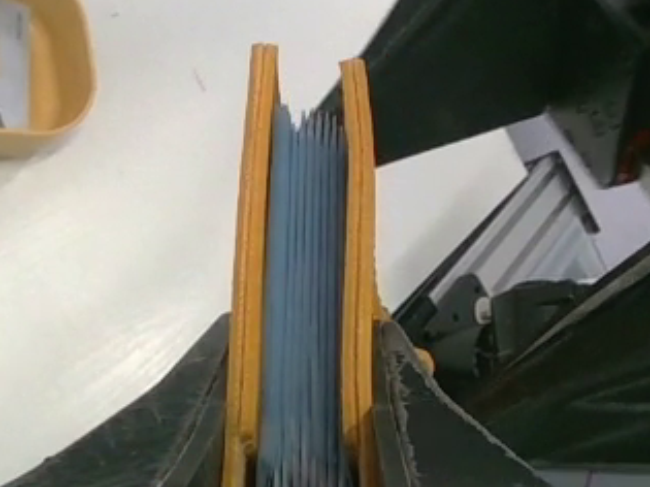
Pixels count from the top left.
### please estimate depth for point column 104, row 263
Roughly 0.503m.

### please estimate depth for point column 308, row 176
Roughly 0.137m.

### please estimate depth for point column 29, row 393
Roughly 0.455m.

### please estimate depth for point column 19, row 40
Roughly 0.491m.

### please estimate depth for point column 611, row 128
Roughly 0.215m.

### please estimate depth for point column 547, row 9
Roughly 0.229m.

